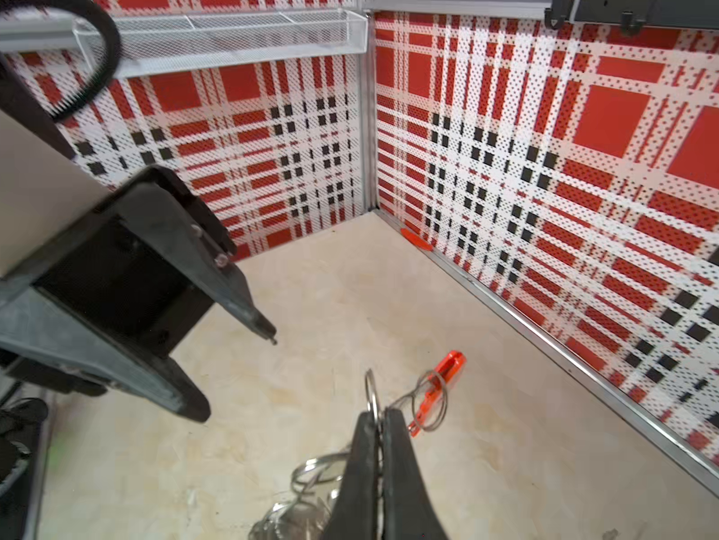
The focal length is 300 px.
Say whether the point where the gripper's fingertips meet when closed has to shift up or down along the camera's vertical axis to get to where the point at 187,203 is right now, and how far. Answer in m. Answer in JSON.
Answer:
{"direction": "up", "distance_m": 0.082}

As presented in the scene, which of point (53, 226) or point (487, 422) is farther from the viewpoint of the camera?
point (487, 422)

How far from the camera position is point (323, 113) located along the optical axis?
730 mm

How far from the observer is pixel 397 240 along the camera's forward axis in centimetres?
76.9

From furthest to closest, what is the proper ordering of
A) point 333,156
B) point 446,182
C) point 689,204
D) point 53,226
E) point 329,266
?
point 333,156 → point 329,266 → point 446,182 → point 689,204 → point 53,226

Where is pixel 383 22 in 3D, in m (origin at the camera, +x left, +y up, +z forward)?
(-0.053, 0.489, 0.628)

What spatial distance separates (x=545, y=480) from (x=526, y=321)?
26.9 cm

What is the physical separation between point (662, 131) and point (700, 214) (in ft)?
0.332

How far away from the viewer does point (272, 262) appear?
72.9cm

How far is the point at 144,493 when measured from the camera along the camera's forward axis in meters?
0.409

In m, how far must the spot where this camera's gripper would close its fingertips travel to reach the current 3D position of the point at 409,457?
0.024

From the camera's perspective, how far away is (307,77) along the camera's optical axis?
0.671m

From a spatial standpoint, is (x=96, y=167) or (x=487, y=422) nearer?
(x=487, y=422)

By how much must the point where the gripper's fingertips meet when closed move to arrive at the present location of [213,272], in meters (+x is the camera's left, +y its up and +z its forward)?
(0.064, 0.048, 0.031)

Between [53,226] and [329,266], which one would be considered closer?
[53,226]

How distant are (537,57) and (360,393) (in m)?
0.534

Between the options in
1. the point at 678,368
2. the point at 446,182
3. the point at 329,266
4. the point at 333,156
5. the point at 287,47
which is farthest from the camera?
the point at 333,156

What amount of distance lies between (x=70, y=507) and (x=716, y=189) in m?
0.837

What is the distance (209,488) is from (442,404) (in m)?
0.332

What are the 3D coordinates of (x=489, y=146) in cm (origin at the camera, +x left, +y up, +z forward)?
(-23.8, 21.0, 53.2)

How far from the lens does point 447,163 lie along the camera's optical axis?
634mm

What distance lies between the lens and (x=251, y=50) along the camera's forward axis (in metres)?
0.547

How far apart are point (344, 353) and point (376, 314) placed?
103 mm

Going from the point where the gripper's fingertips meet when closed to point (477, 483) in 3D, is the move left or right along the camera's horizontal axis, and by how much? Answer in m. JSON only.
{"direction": "right", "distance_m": 0.149}

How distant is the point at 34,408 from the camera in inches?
19.00

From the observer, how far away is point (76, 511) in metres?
0.402

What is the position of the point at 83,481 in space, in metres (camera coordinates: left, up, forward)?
(0.359, -0.258, 0.426)
